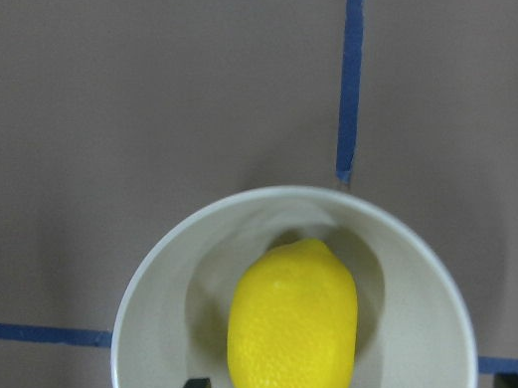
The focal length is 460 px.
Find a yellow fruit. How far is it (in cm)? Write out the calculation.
Location: (291, 328)
Edge pixels: (228, 338), (355, 338)
Size in pixels = 355 − 228 = 127 px
Physical size ≈ 5.9 cm
Distance = focal length × physical size ÷ size in pixels = 460 × 5.9 ÷ 127 = 21.4 cm
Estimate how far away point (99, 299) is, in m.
0.270
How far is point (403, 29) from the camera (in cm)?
24.2
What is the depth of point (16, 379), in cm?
27.8
